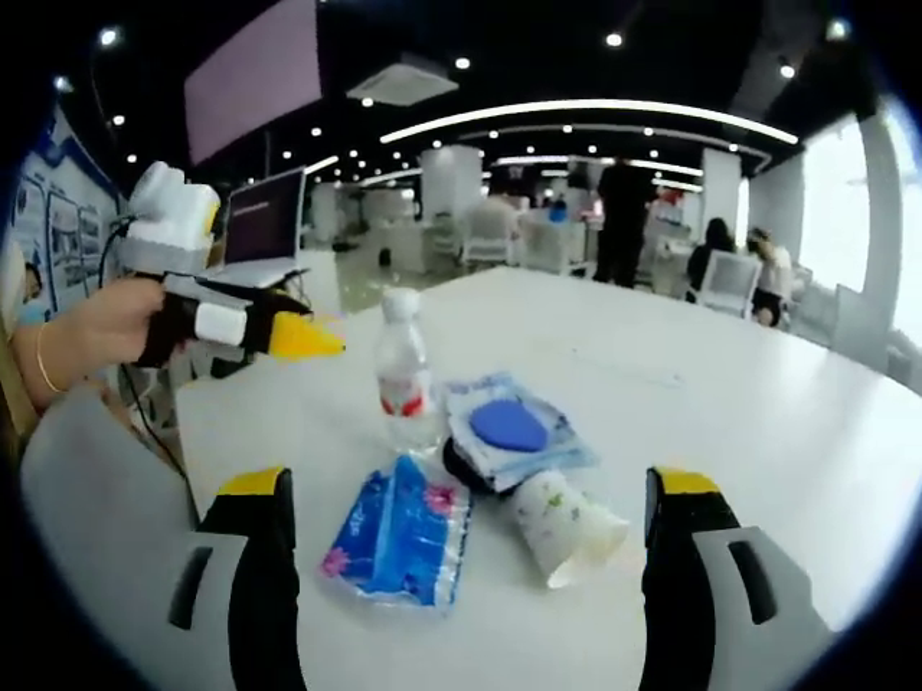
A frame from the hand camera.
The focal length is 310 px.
toward the bottle, the camera-relative depth direction for the laptop: closer
In camera directions, the paper cup at (574, 536) must be moved to the blue patterned packet at (395, 553) by 0.120 m to the left, 0.032 m down and 0.023 m forward.
Which way the laptop moves to reach the paper cup, left or right in the image: right.
In the photo, the bottle appears, relative to the laptop, more to the right.
The vertical direction in the picture that takes the bottle to the laptop is up.
